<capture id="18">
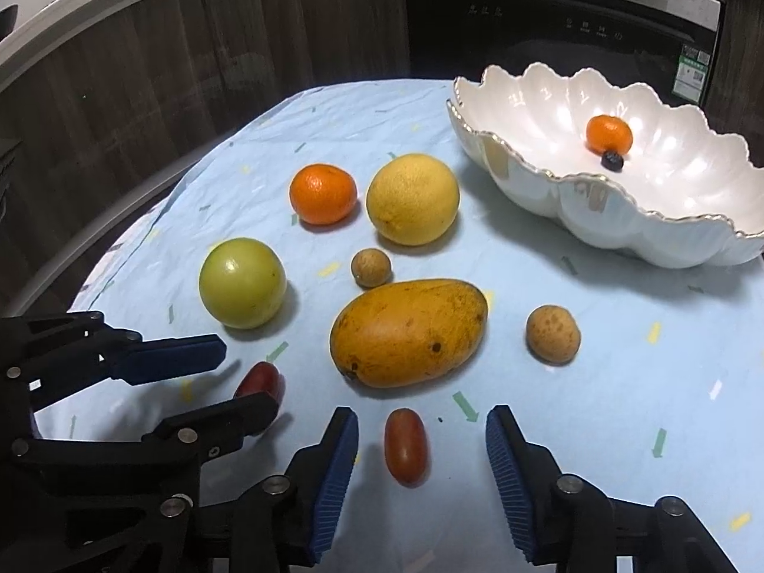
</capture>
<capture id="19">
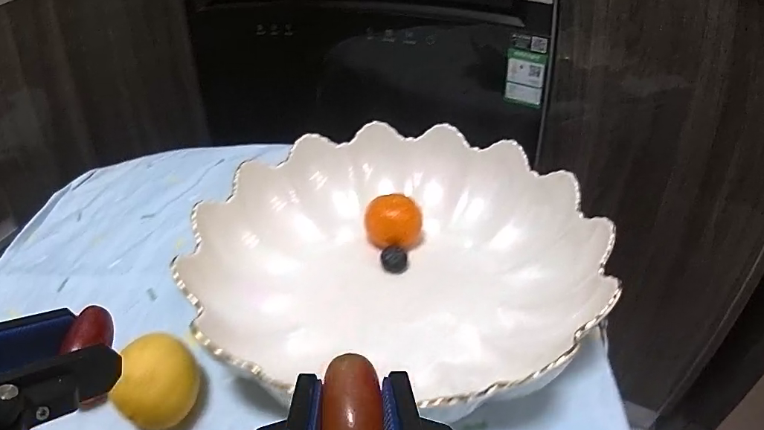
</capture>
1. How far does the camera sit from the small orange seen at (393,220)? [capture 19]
about 0.343 m
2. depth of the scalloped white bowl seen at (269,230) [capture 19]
about 0.361 m
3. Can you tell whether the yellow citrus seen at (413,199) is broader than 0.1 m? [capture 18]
no
